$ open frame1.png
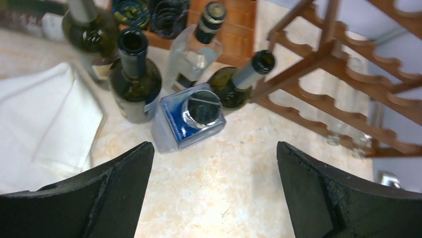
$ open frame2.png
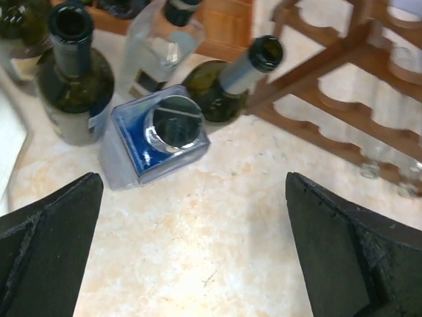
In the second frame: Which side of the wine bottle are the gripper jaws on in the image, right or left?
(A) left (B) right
B
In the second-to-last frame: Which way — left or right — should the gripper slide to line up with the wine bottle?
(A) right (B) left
B
